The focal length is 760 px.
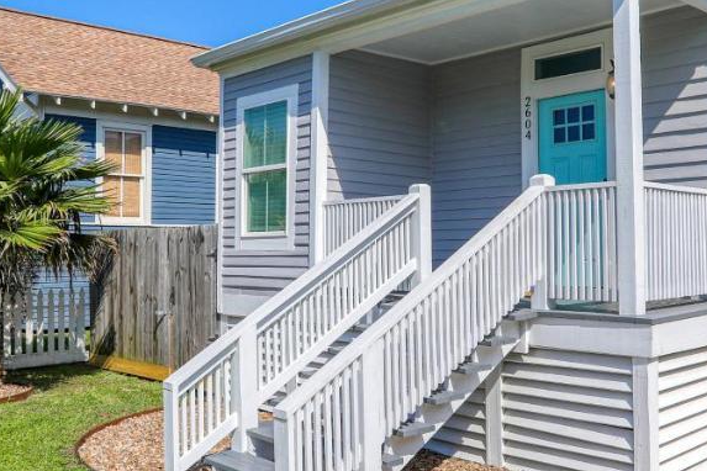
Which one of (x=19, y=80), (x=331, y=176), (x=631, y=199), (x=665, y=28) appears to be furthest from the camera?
(x=19, y=80)

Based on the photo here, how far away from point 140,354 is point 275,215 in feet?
10.7

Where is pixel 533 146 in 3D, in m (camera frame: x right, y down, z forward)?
(1.86, -0.92, 7.57)

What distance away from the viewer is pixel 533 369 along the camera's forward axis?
215 inches

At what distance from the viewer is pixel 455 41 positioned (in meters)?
7.71

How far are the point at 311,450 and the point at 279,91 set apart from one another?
17.6 ft

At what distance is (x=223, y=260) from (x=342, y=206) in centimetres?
249

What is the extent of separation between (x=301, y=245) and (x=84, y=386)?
3.47 meters

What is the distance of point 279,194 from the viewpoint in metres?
8.85

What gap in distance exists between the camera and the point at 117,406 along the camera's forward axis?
28.0ft

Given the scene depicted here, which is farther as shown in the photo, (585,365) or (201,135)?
(201,135)

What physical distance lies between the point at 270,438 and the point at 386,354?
106 cm

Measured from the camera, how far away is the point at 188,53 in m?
18.8

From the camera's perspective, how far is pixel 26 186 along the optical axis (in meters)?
9.40

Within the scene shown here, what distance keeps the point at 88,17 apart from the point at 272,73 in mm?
10941

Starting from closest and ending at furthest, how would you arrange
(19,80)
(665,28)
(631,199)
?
(631,199) → (665,28) → (19,80)

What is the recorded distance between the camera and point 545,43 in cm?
748

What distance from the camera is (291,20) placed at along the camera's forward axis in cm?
805

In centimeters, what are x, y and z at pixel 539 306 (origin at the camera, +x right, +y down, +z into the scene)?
(137, 52, 542)

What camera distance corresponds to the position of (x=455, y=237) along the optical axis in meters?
8.54

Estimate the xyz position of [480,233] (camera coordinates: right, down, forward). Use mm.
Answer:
(872, -14, 5064)

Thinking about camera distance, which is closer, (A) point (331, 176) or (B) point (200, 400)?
(B) point (200, 400)

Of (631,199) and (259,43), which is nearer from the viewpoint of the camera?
(631,199)
